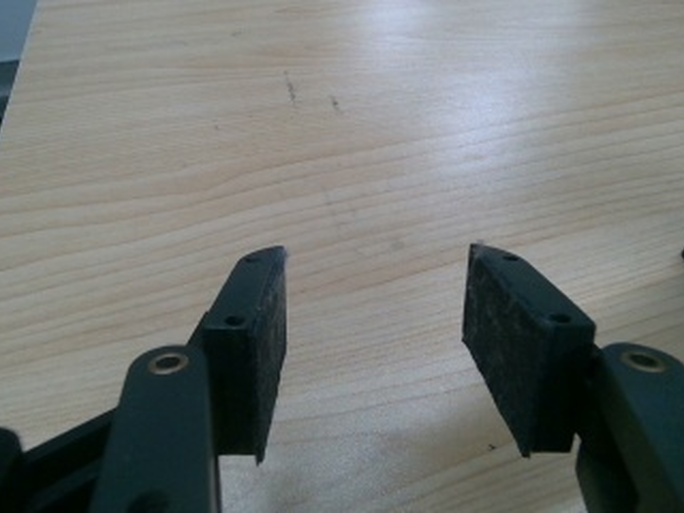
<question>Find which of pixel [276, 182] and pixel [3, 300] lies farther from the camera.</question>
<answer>pixel [276, 182]</answer>
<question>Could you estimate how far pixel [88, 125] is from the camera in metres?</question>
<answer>~0.233 m</answer>
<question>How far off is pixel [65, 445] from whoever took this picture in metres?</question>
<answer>~0.061 m</answer>
